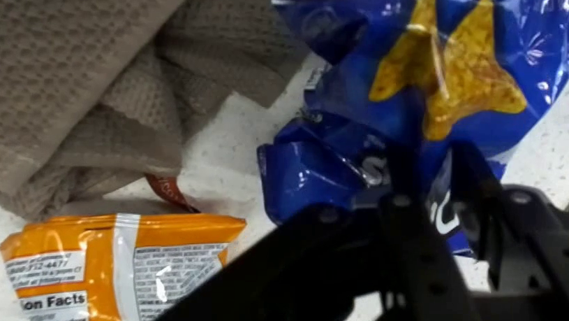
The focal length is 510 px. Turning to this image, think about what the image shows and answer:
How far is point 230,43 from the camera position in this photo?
20.4cm

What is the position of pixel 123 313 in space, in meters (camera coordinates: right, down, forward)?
(-0.073, 0.070, 0.250)

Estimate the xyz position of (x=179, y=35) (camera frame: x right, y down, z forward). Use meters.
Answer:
(-0.040, -0.049, 0.201)

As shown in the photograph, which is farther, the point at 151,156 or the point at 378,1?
the point at 151,156

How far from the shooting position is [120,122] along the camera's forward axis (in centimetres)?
21.6

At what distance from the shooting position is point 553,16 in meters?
0.134

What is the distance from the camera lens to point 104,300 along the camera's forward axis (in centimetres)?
24.8

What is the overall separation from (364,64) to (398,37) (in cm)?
1.3

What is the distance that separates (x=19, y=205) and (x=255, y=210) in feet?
0.348

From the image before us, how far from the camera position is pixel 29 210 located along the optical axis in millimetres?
234

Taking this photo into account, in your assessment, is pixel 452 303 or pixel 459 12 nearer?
pixel 452 303

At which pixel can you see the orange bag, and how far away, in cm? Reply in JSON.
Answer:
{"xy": [112, 291], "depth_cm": 24.7}

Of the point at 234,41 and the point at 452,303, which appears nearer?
the point at 452,303

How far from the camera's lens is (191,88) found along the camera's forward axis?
22.3cm

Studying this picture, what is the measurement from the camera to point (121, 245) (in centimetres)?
24.6

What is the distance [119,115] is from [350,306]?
0.428 feet

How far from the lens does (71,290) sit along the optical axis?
24.5cm

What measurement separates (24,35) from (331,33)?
10.7 centimetres

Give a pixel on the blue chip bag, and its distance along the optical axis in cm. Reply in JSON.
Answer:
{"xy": [489, 53], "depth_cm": 13.4}
